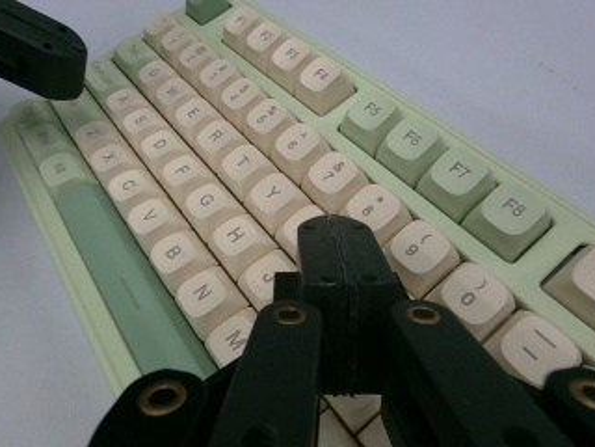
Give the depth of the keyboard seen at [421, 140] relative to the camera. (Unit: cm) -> 13.2 centimetres
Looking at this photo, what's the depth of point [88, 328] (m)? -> 0.131 metres
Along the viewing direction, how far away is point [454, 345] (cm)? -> 6.1 centimetres
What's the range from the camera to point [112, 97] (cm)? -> 18.1 centimetres
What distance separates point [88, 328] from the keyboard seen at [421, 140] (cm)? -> 12.5 centimetres
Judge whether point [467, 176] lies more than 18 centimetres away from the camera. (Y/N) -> N
